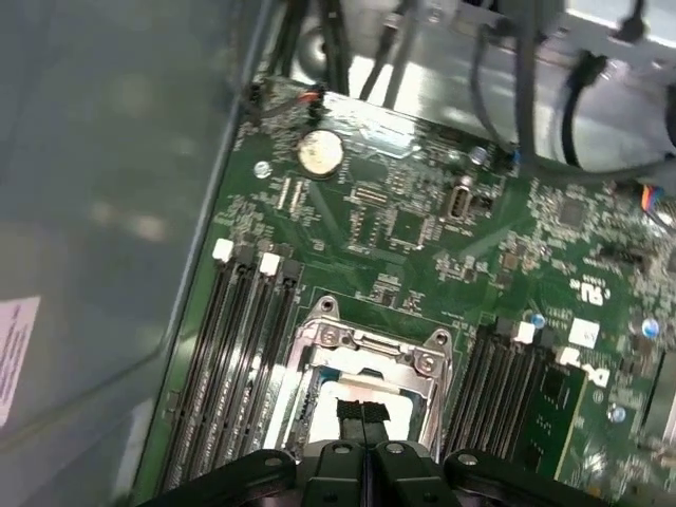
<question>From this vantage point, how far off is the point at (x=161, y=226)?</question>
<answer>Around 14.7 cm.</answer>
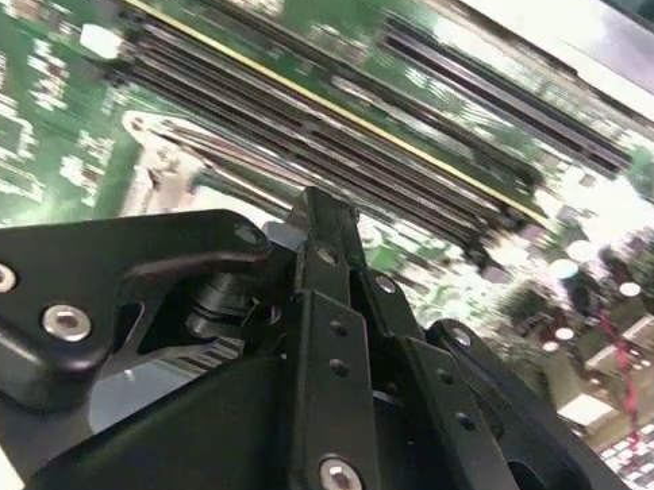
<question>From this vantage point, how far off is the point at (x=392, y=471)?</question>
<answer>Around 8.1 cm.</answer>
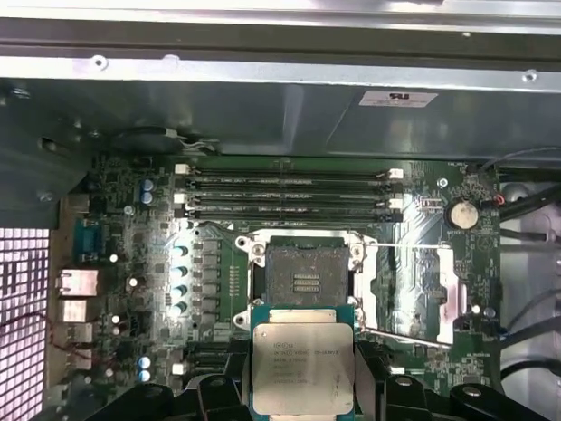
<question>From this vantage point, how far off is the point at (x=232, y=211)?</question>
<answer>Around 26.0 cm.</answer>
